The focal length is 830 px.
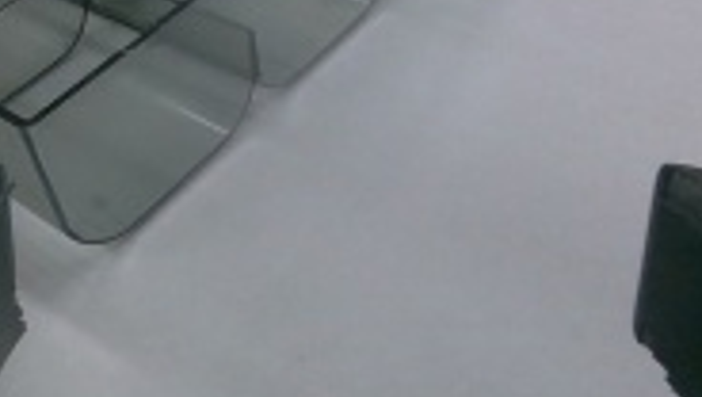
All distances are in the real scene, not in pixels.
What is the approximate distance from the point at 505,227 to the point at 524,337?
27 mm

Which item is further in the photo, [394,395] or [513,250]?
[513,250]

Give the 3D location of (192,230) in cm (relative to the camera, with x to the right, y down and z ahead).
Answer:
(-3.5, 0.7, 18.1)

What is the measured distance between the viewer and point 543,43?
221 mm

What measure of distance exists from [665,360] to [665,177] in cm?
2.0

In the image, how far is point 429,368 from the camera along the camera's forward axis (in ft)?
0.519

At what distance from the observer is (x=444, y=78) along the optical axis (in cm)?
21.3

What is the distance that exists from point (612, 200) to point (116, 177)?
0.105m

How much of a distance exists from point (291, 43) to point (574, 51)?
7.3cm

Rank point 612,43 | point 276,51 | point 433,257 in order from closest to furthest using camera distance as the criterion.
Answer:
point 433,257
point 276,51
point 612,43

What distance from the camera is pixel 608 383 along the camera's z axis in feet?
0.513

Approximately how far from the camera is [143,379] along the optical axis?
6.16 inches

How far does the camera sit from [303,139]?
0.199 meters

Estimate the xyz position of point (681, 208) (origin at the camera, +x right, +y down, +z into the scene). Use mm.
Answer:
(34, 1, 91)

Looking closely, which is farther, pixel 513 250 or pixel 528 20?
pixel 528 20

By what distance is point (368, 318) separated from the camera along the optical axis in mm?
165

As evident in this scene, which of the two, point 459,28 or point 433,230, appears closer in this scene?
point 433,230

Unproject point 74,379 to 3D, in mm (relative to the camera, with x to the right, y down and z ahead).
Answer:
(-53, 35, 157)

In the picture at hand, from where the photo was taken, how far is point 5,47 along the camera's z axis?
0.223 metres

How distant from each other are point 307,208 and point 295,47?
45 millimetres

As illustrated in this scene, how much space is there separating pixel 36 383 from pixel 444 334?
0.079 meters

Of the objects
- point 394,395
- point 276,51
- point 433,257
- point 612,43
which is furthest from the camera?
point 612,43

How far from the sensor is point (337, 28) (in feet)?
0.722
